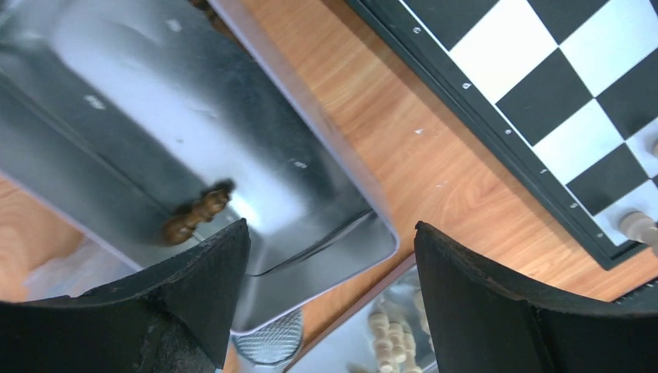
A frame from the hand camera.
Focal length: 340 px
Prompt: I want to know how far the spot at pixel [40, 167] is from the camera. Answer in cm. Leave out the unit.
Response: 15.0

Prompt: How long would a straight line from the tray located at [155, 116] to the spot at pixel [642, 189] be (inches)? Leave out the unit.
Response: 10.9

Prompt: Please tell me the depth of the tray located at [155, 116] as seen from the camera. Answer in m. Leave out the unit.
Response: 0.176

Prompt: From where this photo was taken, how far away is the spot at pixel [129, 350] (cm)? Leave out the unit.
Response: 6.1

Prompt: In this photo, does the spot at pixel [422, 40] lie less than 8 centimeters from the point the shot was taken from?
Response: no

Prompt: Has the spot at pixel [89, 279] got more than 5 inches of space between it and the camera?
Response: yes

